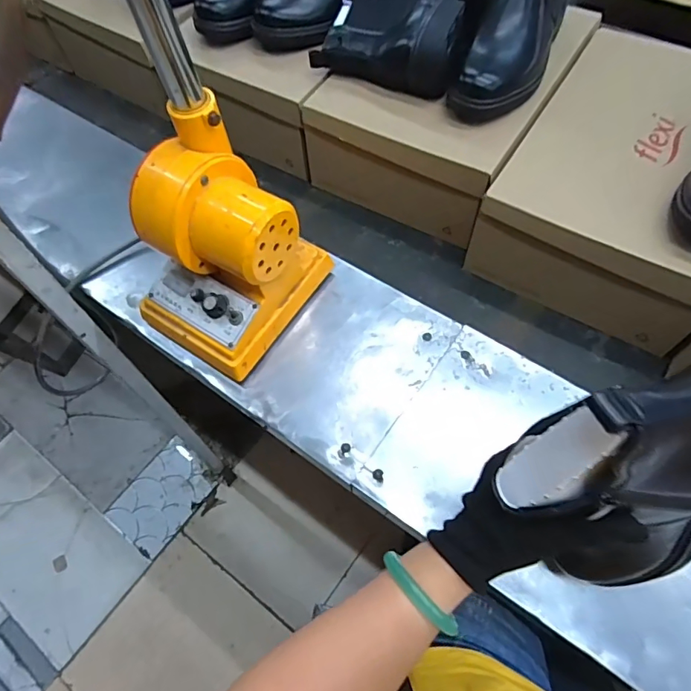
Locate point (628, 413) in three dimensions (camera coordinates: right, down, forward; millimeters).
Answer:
(126, 31, 220)

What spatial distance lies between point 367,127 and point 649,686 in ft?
2.069

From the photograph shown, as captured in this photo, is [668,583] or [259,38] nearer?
[668,583]

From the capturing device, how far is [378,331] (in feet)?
1.914

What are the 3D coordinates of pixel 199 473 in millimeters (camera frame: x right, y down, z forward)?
(-402, 353, 1306)

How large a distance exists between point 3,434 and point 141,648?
2.485 feet

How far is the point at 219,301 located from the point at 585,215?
1.597ft

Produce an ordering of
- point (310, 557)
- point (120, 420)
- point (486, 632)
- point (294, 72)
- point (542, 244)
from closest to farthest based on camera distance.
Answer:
point (486, 632) < point (542, 244) < point (294, 72) < point (310, 557) < point (120, 420)

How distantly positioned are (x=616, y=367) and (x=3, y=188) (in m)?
0.871

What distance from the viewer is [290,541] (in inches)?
46.95

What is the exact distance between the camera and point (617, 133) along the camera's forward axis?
24.16 inches

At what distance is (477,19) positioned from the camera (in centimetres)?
57.5

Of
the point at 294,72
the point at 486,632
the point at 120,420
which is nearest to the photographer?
the point at 486,632

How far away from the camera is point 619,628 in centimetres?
43.2

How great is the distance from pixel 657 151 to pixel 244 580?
1148 millimetres

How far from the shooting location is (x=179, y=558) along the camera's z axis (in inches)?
47.21

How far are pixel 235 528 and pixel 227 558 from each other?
75 mm

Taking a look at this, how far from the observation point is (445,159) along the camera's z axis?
571 millimetres

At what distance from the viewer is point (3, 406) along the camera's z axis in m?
1.438

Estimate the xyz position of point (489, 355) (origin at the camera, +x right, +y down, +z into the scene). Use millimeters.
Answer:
(163, 12, 560)

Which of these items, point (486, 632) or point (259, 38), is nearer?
point (486, 632)

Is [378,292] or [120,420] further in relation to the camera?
[120,420]

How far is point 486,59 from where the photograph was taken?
593mm
